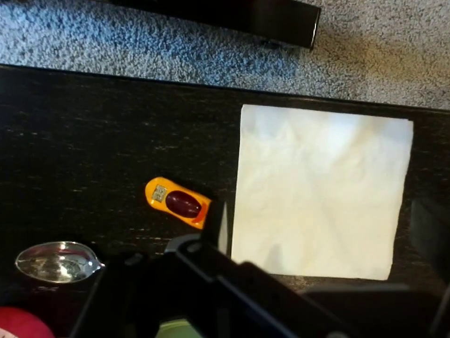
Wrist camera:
### Determine the physical width of the spoon near [58, 262].
A: 0.9 centimetres
B: 2.0 centimetres
C: 4.2 centimetres
C

### Does the white napkin near [323, 187] fit in 40 centimetres of space side to side?
A: Yes
B: No
A

